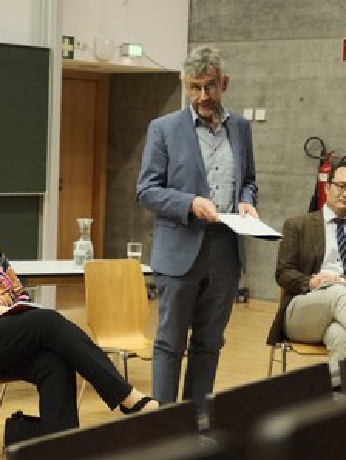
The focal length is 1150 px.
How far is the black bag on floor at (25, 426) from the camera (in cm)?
465.0
